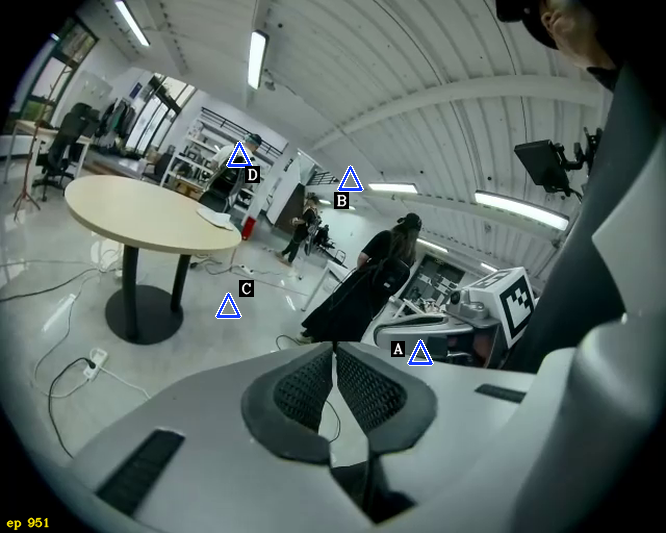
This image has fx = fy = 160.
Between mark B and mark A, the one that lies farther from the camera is mark B.
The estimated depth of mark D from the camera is 4.5 ft.
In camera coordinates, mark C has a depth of 4.3 ft.
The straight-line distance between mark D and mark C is 5.3 ft.
